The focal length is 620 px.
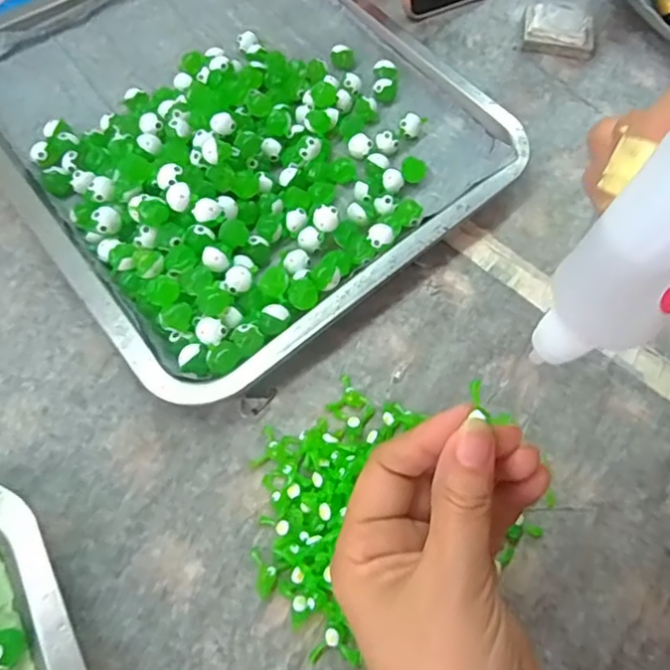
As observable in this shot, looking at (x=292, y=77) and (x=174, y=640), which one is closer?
(x=174, y=640)

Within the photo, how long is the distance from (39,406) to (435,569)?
0.698 ft

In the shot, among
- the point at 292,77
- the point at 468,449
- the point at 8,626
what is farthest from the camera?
the point at 292,77

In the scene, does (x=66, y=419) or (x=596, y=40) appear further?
(x=596, y=40)

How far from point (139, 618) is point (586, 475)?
0.212 meters

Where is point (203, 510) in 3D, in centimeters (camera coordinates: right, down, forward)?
(-5.9, 7.9, 30.8)

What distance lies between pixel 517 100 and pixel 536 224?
0.322ft

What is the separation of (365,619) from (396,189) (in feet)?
0.757

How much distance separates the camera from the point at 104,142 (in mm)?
373

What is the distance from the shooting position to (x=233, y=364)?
315 mm

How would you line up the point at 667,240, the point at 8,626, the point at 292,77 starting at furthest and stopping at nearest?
the point at 292,77 > the point at 8,626 > the point at 667,240

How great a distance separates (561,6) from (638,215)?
370 mm

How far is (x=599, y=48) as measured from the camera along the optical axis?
1.354ft

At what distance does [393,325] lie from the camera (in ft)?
1.111

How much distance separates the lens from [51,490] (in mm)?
314

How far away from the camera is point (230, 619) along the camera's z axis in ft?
0.951

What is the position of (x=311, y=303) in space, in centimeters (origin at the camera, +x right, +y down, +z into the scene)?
(-1.1, -1.8, 32.5)

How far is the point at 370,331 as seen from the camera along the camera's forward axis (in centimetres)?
33.8

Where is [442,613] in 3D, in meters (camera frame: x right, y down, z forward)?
(0.035, 0.085, 0.203)

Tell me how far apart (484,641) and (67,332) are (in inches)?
9.80

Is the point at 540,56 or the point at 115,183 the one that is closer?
the point at 115,183

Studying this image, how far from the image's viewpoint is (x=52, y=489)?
1.030 ft

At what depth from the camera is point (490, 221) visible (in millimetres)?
366
